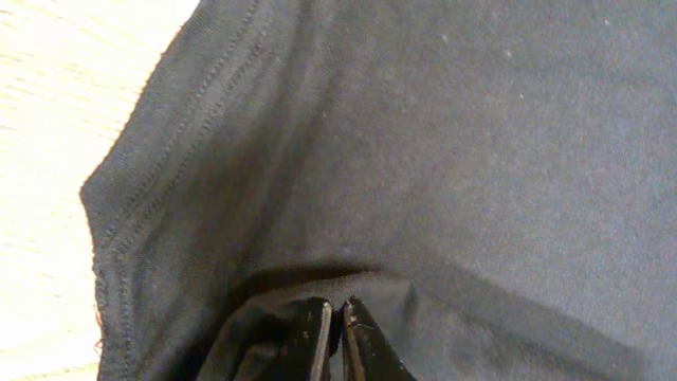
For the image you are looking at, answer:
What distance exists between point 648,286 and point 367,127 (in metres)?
0.150

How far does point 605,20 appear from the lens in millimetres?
153

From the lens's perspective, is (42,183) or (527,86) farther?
(527,86)

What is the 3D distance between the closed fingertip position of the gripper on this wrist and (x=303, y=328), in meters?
0.025

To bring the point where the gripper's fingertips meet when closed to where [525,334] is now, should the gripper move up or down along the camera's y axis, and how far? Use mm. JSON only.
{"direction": "down", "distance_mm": 30}

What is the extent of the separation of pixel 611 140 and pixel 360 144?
4.58 inches

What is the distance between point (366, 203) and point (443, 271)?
44 millimetres

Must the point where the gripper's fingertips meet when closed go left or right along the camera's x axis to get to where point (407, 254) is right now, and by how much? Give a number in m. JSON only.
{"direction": "right", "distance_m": 0.029}

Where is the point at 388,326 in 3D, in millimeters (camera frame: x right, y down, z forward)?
(20, 56, 141)

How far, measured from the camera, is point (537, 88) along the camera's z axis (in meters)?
0.149

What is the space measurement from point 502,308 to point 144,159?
15.6cm

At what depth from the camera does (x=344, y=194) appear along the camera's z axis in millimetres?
138

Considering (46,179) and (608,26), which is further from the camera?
(608,26)

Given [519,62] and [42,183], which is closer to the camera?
[42,183]

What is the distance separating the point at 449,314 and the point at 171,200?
12.1 cm

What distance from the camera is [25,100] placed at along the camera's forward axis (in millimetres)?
122

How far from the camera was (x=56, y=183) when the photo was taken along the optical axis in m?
0.124

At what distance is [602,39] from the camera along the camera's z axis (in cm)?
15.1

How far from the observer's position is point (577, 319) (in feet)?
0.497

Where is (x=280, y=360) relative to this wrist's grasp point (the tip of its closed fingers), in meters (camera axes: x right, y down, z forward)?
(-0.009, -0.004, -0.036)

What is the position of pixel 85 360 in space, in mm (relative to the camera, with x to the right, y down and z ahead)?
(-95, 63, 126)

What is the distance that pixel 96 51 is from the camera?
0.125 metres

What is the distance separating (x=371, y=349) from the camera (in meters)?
0.064

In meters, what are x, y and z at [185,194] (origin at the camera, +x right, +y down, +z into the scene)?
(-0.058, 0.001, 0.129)

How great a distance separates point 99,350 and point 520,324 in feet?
0.559
